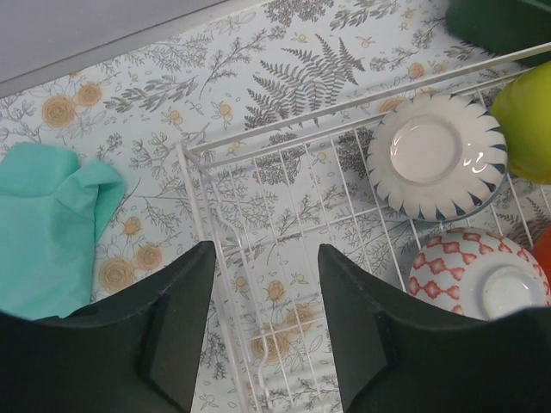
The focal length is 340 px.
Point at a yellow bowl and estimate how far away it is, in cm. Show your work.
Position in the image: (521, 109)
Edges: (520, 77), (520, 175)
Apparent size = 175 − 77 = 98 px
Real size ≈ 9.0 cm
Depth = focal length × real size / apparent size = 340 × 9.0 / 98 = 31.2 cm
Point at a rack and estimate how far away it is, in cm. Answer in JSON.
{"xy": [267, 225], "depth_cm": 37.0}
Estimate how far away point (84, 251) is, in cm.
35.1
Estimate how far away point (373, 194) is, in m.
0.371
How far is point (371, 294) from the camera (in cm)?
8.8
